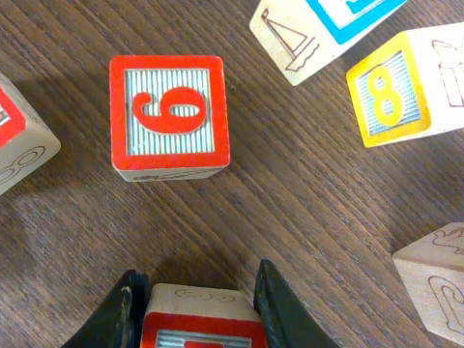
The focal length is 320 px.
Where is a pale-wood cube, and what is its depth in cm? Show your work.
Location: (425, 81)
Endpoints: (418, 29), (439, 133)
Size in the image = √((439 − 418)² + (133 − 29)²) = 106 px
Real size ≈ 3.1 cm
Distance from the camera = focal length × real size ÷ size in the image = 320 × 3.1 ÷ 106 = 9.4 cm
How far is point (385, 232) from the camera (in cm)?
11.5
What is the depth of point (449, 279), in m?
0.09
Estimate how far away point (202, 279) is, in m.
0.11
